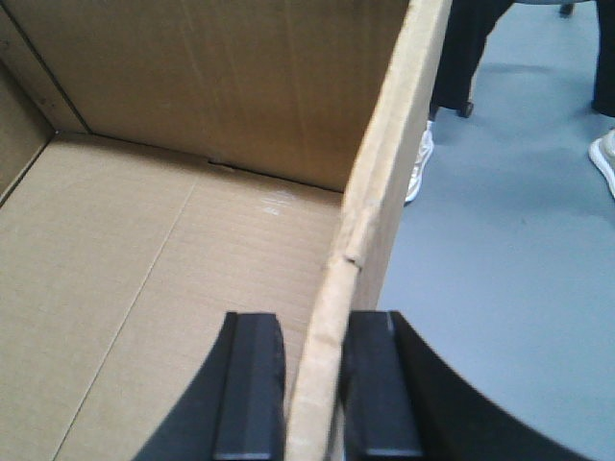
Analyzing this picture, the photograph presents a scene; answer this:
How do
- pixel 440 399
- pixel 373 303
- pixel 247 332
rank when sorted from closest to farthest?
1. pixel 440 399
2. pixel 247 332
3. pixel 373 303

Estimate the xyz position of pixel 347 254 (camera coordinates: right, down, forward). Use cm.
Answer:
(0.9, 0.9, 11.2)

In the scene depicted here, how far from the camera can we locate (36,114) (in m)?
0.402

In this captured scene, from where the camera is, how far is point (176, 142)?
0.378 m

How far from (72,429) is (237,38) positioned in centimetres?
24.2

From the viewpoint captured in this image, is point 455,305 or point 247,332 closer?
point 247,332

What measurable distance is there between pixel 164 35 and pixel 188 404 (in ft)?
0.830

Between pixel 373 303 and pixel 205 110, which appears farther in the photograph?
pixel 205 110

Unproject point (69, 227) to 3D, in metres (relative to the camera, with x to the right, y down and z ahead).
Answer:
(-0.174, 0.009, 0.351)

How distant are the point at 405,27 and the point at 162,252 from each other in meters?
0.240

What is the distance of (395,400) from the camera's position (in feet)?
0.267

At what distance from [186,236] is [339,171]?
0.117 meters

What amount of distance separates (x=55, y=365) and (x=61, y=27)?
21.4 centimetres

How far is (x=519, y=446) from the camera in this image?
63 mm

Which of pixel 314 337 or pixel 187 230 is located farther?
pixel 187 230

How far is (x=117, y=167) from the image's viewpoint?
0.373m

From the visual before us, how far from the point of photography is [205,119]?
33.9 centimetres

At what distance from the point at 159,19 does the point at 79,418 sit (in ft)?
0.770

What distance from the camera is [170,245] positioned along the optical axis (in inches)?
13.17

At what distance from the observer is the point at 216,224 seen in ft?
1.106

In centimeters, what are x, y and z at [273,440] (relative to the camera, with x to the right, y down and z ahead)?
(-0.5, 3.4, 7.3)

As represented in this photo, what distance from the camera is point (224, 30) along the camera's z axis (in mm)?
264

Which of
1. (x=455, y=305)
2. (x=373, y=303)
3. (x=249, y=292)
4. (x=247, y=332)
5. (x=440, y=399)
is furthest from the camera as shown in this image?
(x=455, y=305)
